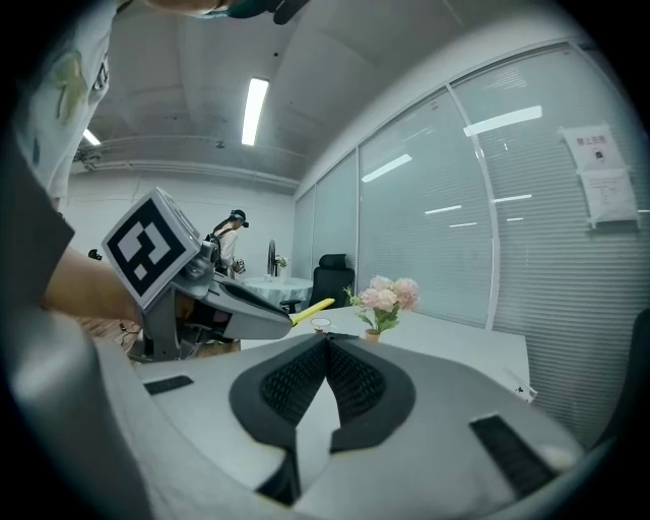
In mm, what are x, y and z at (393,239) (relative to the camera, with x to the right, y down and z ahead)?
(528, -137, 1141)

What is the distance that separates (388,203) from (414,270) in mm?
589

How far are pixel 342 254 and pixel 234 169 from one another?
2818 millimetres

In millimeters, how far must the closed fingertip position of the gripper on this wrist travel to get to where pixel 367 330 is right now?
367

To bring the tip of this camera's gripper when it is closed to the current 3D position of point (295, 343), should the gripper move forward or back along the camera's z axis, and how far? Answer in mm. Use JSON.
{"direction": "back", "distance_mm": 20}

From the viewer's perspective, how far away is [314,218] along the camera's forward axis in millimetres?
2454

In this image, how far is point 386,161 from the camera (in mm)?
1193

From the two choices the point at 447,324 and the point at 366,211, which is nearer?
the point at 447,324

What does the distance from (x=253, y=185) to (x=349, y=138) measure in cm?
244.2

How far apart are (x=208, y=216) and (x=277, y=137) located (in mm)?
2178

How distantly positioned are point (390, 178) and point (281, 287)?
61.78 inches

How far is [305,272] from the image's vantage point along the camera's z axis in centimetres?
267.9

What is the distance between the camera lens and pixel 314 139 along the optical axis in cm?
267.3

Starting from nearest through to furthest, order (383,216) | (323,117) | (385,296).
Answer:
1. (385,296)
2. (383,216)
3. (323,117)

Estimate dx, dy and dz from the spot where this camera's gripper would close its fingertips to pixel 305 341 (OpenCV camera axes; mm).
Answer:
(-7, 2, -16)

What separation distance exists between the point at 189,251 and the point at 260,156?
386.0 centimetres

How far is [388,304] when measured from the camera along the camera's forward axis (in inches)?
11.37

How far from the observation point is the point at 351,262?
62.30 inches

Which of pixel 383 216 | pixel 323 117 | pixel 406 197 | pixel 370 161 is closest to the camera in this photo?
pixel 406 197

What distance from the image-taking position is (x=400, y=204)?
108.3cm

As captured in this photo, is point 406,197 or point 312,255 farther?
point 312,255

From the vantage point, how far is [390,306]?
0.290 meters

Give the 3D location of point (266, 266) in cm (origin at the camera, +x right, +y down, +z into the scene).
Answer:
(-130.8, 22.0, 321.8)

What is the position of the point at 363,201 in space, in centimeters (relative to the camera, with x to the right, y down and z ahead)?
(36.7, -55.0, 145.7)

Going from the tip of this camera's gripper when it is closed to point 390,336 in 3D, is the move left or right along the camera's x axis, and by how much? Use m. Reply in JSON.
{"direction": "right", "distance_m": 0.293}

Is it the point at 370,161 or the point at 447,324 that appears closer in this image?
the point at 447,324

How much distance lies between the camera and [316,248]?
2.338 metres
